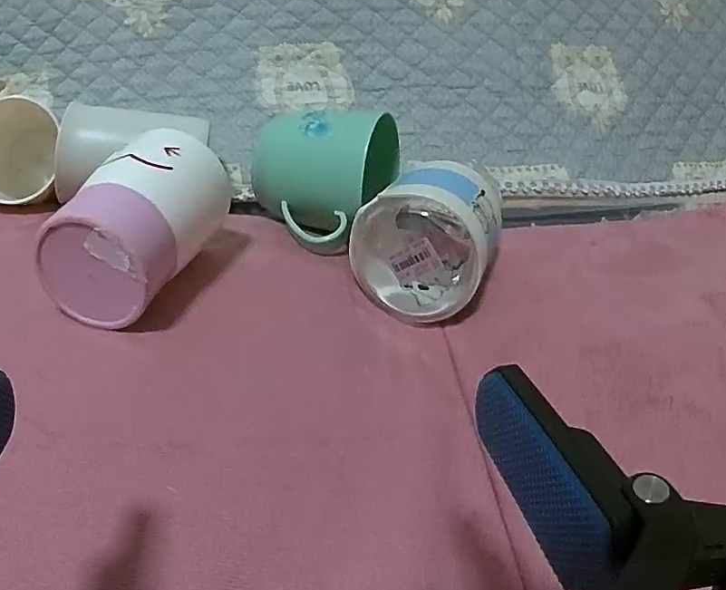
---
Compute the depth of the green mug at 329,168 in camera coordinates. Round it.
Around 0.36 m

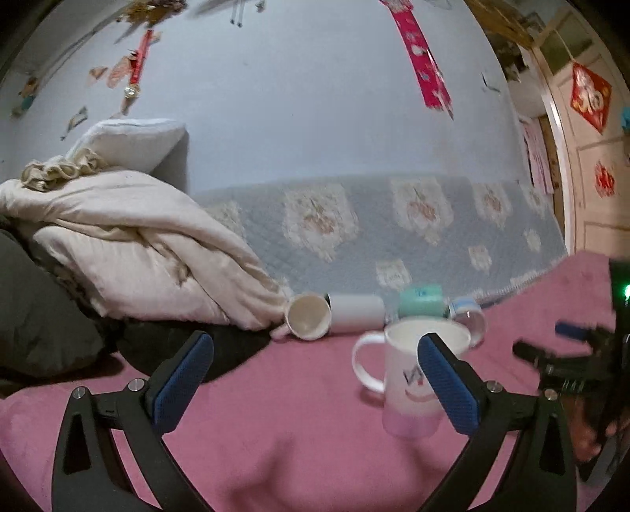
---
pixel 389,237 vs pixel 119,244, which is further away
Pixel 389,237

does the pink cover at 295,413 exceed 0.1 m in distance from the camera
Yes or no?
Yes

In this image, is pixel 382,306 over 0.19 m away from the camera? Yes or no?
Yes

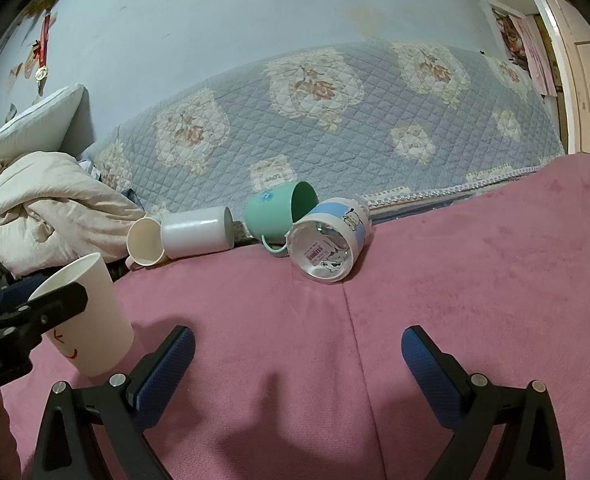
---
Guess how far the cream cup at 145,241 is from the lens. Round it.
Around 0.37 m

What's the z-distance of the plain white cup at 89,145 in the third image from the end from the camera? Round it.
Around 0.34 m

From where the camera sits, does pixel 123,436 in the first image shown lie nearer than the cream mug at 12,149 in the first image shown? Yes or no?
Yes

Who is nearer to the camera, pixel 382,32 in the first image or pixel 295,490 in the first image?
Pixel 295,490 in the first image

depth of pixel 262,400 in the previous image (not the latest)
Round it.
Around 0.25 m

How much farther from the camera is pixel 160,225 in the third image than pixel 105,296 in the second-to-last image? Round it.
0.13 m

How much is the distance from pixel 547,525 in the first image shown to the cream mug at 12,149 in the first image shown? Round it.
Around 0.41 m

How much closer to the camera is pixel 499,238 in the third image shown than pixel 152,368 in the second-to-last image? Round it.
0.05 m

